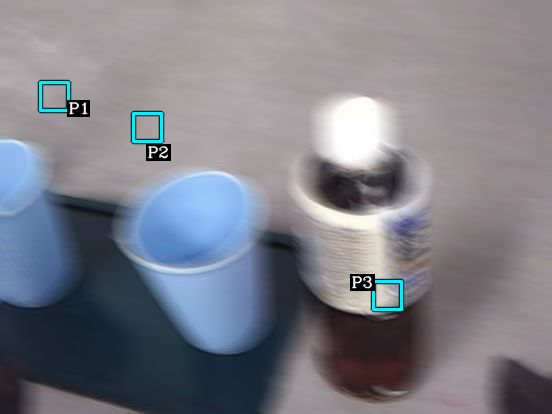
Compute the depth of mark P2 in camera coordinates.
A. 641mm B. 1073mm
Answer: A
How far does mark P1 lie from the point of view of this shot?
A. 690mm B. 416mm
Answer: A
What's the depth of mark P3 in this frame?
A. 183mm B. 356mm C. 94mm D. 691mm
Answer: B
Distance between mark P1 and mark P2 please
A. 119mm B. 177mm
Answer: A
